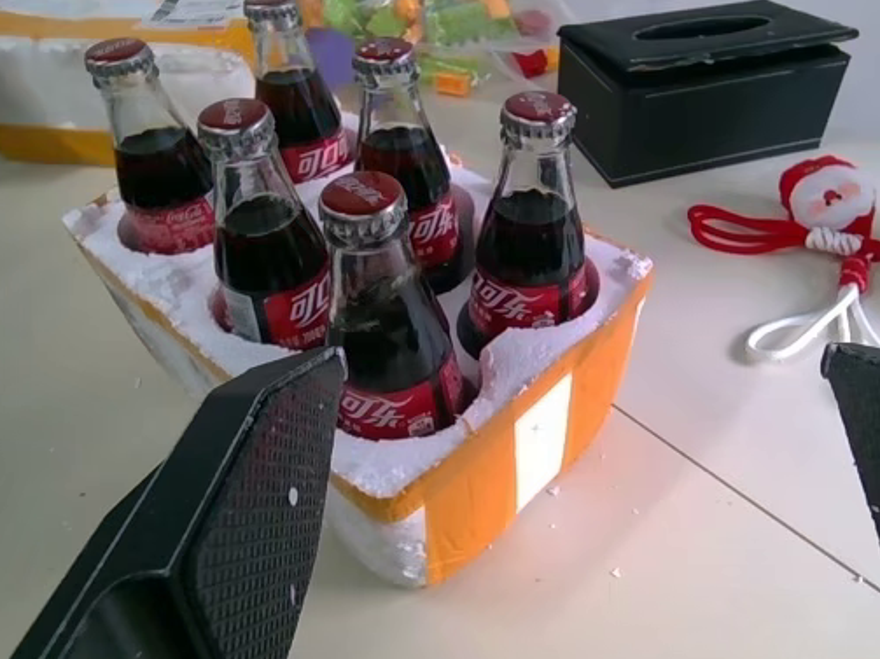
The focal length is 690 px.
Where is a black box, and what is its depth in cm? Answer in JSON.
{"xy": [698, 88], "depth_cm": 52.9}
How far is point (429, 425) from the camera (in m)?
0.261
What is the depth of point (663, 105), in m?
0.528
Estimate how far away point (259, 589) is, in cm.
7.0
